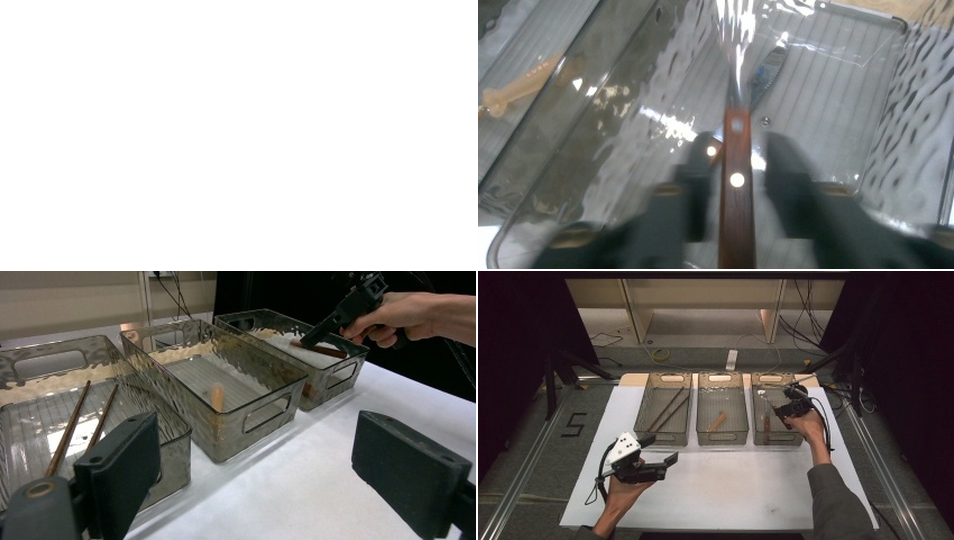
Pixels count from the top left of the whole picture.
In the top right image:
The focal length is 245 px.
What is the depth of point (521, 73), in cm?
22.0
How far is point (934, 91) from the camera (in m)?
0.125
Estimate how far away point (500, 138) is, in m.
0.201
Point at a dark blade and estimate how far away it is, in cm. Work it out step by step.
Location: (767, 69)
Endpoints: (755, 72), (774, 81)
Span in pixels = sqrt((774 - 755)**2 + (81 - 72)**2) = 21 px
Physical span ~ 1.7 cm
Depth = focal length * physical span / span in pixels = 245 * 1.7 / 21 = 19.8 cm
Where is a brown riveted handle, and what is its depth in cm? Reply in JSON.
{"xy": [736, 213], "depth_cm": 8.5}
